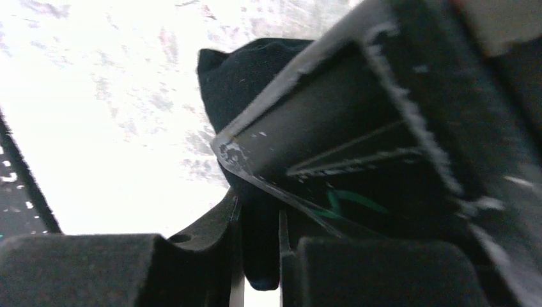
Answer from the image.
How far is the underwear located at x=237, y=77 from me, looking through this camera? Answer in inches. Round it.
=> approx. 4 in
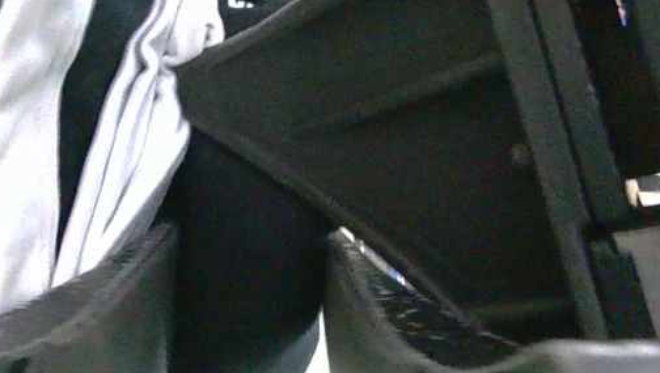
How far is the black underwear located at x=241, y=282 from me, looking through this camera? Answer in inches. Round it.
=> approx. 5 in
